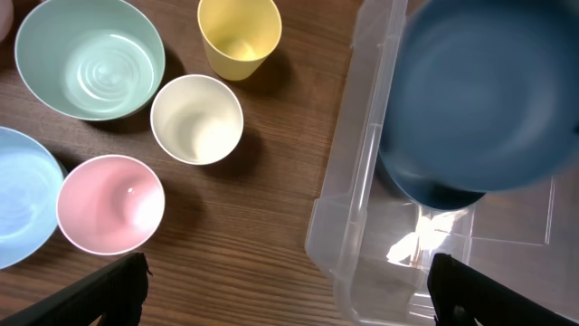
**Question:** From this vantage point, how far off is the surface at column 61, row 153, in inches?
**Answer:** ~11.5 in

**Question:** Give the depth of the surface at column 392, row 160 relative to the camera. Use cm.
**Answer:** ~33.5 cm

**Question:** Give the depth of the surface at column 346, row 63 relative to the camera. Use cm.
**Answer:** ~38.6 cm

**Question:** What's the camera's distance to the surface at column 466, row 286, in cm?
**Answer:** ~7.6 cm

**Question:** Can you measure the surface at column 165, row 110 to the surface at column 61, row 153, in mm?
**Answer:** ~127 mm

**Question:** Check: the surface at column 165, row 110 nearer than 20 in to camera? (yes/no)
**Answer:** Yes

